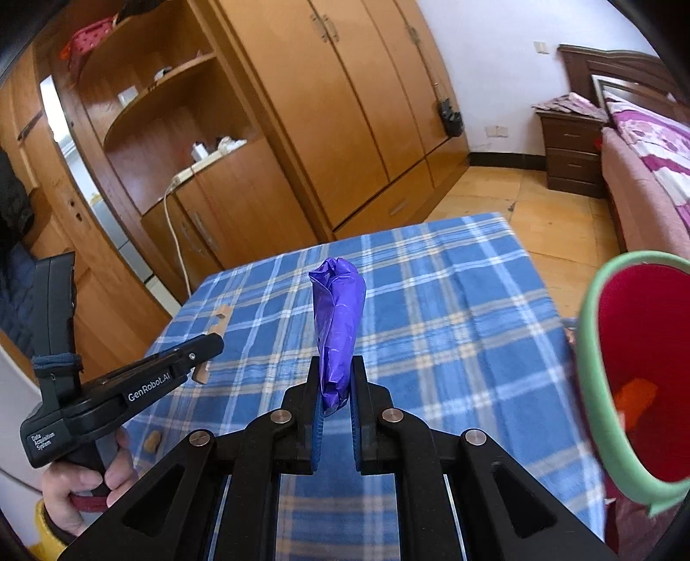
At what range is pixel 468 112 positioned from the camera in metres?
1.49

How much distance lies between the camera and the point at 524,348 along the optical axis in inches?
6.95

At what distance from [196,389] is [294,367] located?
0.471ft

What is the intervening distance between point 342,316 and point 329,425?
121 mm

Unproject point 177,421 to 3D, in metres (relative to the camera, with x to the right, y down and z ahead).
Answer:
(-0.196, 0.153, 0.255)

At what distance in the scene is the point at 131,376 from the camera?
100 millimetres

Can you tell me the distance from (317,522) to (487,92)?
2235mm

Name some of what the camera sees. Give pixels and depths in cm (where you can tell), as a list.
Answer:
- crumpled purple plastic wrapper [337, 315]: 12.6 cm
- wooden stick [220, 317]

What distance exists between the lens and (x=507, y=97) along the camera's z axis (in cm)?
119.0

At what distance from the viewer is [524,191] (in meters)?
1.29

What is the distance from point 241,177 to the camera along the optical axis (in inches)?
29.15

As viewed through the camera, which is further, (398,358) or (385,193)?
(385,193)

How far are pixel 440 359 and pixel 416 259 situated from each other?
146 millimetres

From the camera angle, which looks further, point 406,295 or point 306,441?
point 406,295

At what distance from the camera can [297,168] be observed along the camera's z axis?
0.79 m

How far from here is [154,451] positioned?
226 mm

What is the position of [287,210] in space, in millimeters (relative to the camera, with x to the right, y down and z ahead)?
(-177, -293, 875)

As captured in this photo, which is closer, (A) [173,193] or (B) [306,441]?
(B) [306,441]
